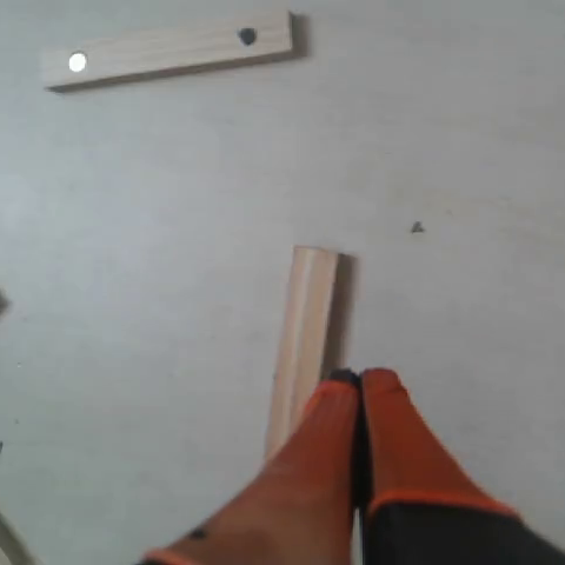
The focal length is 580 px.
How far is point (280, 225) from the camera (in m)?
0.229
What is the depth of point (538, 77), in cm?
21.3
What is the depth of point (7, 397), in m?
0.250
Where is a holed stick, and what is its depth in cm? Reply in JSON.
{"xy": [167, 52], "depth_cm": 24.0}
